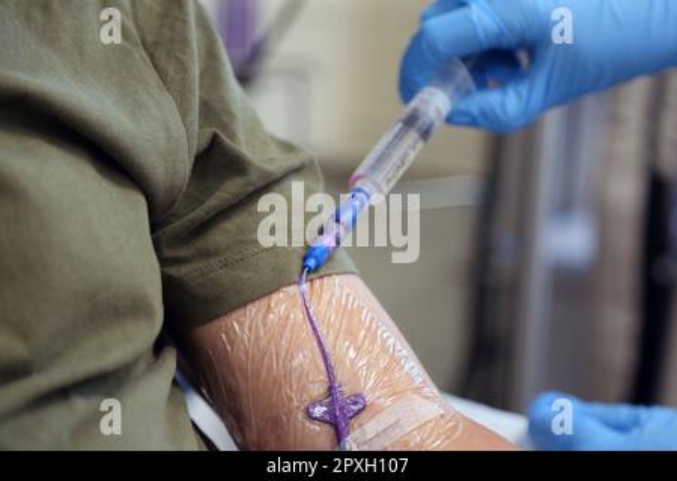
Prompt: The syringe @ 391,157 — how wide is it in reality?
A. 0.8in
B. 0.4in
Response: A

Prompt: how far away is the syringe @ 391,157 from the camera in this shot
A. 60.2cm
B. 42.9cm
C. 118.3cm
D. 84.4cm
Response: A

